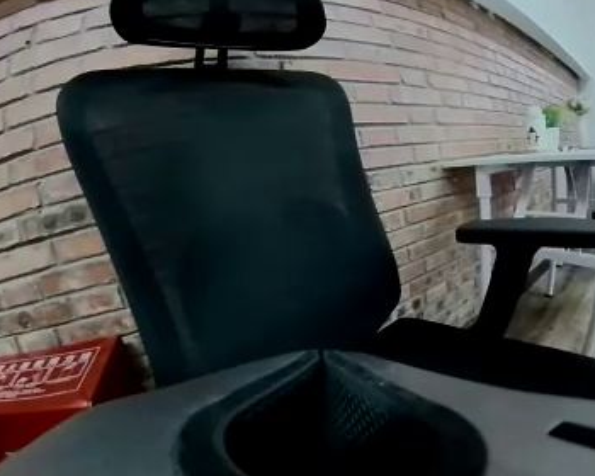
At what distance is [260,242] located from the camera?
0.42m

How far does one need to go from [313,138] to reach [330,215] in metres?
0.16

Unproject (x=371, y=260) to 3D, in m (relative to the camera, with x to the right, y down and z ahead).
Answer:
(0.150, 0.048, 0.505)

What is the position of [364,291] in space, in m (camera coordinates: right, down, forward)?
(0.134, 0.109, 0.496)

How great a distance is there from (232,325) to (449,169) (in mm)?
861

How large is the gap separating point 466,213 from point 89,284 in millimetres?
1209

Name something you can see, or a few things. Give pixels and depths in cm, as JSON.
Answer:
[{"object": "backrest", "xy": [226, 206], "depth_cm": 40.3}]

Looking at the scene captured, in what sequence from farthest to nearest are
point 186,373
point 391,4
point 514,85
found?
point 514,85 > point 391,4 > point 186,373

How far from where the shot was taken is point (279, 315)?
0.41 metres

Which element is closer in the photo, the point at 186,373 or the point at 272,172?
the point at 186,373

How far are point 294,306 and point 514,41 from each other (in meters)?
1.67

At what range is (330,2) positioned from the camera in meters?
0.56

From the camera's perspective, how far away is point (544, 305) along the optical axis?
3.374 ft

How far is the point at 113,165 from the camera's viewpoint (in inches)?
13.28

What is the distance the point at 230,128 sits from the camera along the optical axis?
41.7 centimetres

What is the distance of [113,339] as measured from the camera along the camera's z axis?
0.49 metres

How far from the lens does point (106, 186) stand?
333 millimetres

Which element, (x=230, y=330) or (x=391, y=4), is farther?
(x=391, y=4)
